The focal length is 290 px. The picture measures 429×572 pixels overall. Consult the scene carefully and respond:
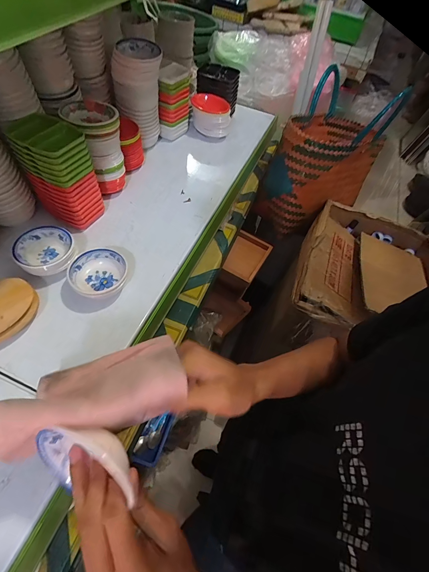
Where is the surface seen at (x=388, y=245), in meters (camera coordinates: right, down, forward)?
(0.522, -0.123, 0.869)

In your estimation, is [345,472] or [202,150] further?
[202,150]

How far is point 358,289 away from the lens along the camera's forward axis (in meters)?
0.736

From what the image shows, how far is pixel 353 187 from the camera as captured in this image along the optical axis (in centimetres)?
86.6

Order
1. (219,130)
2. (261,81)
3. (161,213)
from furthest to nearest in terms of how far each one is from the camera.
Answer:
(261,81) > (219,130) > (161,213)

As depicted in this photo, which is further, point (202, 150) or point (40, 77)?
point (202, 150)

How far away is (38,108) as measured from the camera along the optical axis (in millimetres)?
480

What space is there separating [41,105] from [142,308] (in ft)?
1.246

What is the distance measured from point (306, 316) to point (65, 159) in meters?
0.551

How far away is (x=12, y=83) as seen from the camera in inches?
16.93

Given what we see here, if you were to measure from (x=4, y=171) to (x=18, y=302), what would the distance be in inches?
8.34

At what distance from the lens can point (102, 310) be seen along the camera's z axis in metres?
0.452

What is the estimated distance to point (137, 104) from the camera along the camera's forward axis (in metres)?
0.599

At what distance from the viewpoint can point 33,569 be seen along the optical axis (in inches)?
14.42

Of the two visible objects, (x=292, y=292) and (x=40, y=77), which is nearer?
(x=40, y=77)

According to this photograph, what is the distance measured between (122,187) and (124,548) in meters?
0.579

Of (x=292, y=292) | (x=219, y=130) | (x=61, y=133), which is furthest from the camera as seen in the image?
(x=219, y=130)

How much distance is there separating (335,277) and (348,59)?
4.577ft

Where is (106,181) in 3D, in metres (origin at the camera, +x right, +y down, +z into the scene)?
(-0.213, -0.205, 0.569)

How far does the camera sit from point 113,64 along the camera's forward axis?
1.794 feet

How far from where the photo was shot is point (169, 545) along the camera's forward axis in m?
0.220

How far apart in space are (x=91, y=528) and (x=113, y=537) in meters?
0.016

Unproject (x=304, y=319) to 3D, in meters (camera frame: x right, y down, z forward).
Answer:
(0.207, 0.078, 0.667)
